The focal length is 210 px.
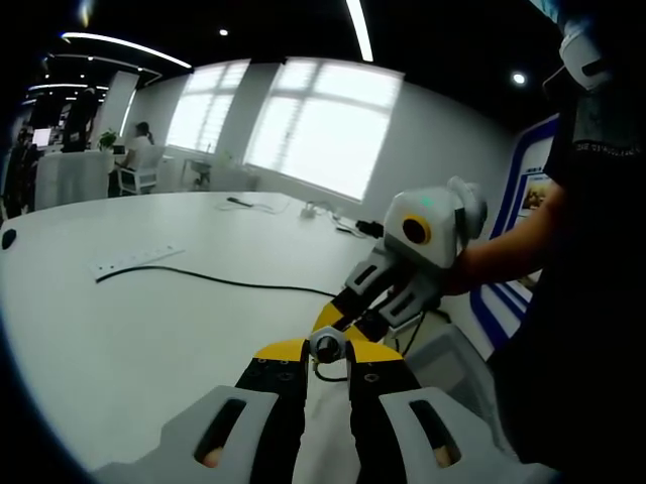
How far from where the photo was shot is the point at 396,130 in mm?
2070

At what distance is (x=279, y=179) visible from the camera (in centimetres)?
266.3

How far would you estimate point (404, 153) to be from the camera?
2095 millimetres

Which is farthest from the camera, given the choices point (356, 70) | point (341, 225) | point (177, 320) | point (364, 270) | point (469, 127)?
point (356, 70)

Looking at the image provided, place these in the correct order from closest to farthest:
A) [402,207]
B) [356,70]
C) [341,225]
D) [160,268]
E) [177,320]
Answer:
[402,207], [177,320], [160,268], [341,225], [356,70]

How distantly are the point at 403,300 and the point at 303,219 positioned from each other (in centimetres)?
121.6

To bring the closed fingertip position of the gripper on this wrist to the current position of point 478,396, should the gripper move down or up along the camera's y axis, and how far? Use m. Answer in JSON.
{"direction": "down", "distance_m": 0.142}

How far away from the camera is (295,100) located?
2.408 meters

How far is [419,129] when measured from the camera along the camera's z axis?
1.980 m

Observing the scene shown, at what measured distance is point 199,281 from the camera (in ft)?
1.386

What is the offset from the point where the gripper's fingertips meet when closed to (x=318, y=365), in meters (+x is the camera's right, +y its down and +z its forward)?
(-0.017, 0.152, 0.214)

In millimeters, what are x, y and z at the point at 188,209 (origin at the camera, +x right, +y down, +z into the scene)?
(-633, -162, 826)

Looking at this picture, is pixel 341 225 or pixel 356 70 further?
pixel 356 70

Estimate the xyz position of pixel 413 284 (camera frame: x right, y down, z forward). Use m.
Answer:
(0.078, 0.036, 0.178)

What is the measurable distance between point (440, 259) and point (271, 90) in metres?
3.386

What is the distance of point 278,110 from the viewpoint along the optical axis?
8.254 ft

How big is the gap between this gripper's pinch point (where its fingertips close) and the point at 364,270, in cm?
9.7

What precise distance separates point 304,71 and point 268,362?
11.014ft

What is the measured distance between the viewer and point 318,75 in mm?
2244

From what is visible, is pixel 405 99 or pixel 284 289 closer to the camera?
pixel 284 289

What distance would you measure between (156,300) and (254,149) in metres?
2.913

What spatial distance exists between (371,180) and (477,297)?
1.693 meters

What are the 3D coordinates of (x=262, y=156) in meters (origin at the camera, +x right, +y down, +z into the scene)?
(-0.877, -1.219, 2.702)

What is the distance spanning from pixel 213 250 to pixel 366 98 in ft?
8.221

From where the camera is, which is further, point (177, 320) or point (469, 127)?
point (469, 127)

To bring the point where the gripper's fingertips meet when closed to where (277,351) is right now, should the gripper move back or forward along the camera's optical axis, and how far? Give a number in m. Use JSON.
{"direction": "back", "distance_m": 0.025}

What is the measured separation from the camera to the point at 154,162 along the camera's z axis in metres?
2.075
